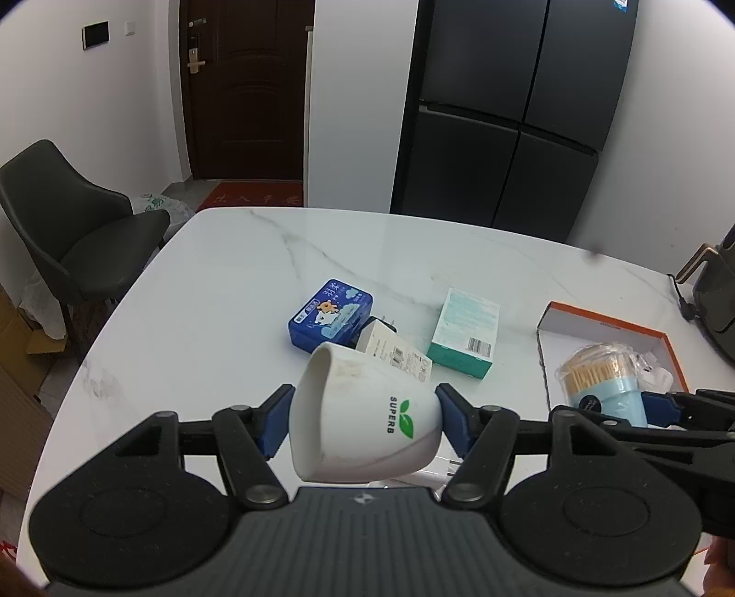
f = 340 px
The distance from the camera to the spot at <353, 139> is 45in.
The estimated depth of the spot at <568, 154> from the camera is 44in.
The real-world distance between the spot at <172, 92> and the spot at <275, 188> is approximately 39in.
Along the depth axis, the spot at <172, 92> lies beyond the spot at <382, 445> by 58in.
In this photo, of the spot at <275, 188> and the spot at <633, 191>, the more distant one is the spot at <275, 188>.
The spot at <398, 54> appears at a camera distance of 36in.
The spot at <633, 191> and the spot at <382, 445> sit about 57in from each other.
